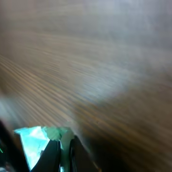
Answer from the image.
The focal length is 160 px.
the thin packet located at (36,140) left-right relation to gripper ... Left.
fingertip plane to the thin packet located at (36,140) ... 11mm.
